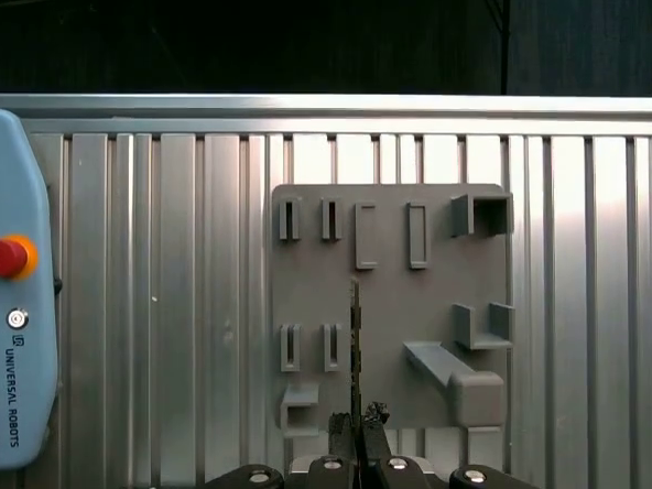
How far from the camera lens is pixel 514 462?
38.9cm

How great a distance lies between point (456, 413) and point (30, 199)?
1.164 feet

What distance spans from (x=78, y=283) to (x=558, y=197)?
0.439 m

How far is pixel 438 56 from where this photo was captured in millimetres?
1222

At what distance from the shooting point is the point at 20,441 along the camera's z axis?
346 mm

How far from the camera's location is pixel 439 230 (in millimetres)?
387

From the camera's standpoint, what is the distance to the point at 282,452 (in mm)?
384

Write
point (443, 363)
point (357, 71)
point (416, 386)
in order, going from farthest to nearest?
point (357, 71) > point (416, 386) > point (443, 363)

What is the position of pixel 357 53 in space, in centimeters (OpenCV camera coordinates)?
(8.7, -53.2, 121.7)

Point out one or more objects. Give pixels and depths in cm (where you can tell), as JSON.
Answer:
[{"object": "red button", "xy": [3, 257], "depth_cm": 32.9}, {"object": "ram", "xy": [356, 337]}]

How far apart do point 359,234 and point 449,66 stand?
1.027 meters

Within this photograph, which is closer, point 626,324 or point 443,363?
point 443,363

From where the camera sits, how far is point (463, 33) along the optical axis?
122.8 cm

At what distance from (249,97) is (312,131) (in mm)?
64

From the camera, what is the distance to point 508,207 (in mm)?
352

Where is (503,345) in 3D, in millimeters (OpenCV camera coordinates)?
(142, 81, 347)

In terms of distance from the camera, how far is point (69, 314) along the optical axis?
0.383 meters
